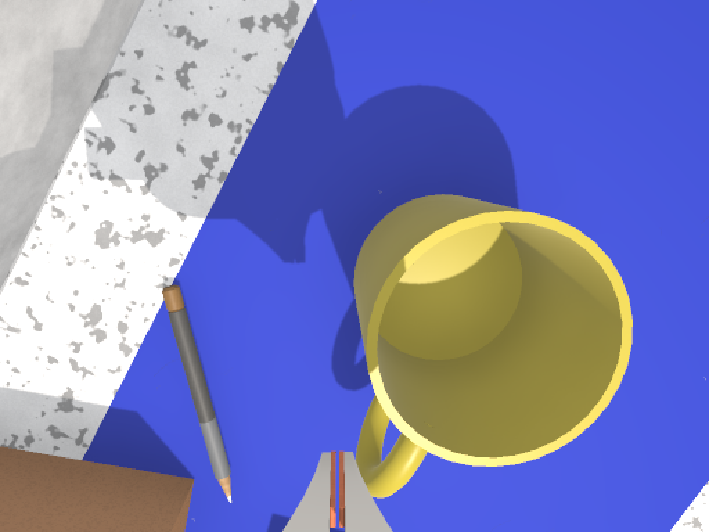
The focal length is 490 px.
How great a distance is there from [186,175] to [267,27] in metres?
0.07

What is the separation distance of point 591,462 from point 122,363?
0.22 meters

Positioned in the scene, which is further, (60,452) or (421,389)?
(60,452)

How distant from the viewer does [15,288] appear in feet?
0.68

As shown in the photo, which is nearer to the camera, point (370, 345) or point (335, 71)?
point (370, 345)

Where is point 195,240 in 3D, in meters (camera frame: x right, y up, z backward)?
(-0.067, 0.011, -0.205)

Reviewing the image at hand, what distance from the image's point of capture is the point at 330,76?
0.639 feet

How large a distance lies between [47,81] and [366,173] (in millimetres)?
776

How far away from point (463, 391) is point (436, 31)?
141 millimetres

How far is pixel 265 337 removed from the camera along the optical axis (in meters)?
0.21

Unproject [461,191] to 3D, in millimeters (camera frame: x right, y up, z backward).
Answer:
(45, 31, -206)

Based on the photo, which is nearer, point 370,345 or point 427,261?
point 370,345

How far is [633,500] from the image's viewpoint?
0.789 ft

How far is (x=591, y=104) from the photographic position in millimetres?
202

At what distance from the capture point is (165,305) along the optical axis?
0.690ft

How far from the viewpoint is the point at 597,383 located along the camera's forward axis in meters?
0.15

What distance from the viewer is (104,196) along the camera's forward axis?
201 mm

